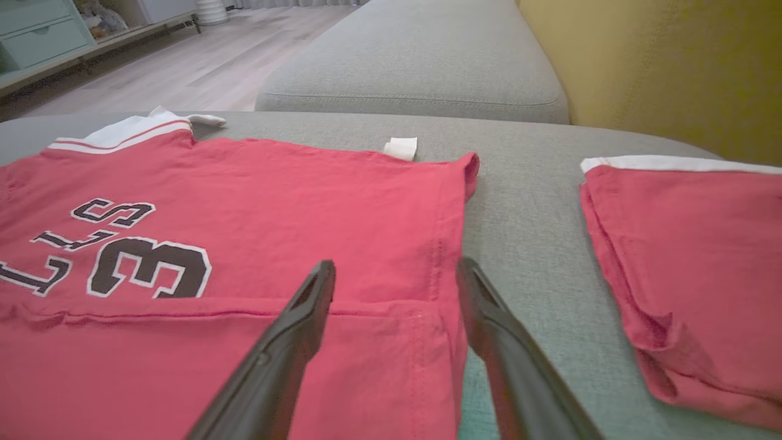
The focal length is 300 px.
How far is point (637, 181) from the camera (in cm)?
19.6
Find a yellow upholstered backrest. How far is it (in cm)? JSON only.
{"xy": [666, 63], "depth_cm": 34.7}
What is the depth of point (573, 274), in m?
0.172
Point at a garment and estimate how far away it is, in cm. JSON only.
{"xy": [682, 212], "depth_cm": 17.3}
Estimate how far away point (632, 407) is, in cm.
12.6
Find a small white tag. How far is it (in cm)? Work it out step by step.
Location: (400, 148)
Edge pixels: (383, 149), (416, 149)
Apparent size = 416 - 383 = 33 px
Real size ≈ 2.9 cm
Distance from the camera = focal length × real size / apparent size = 300 × 2.9 / 33 = 26.4 cm
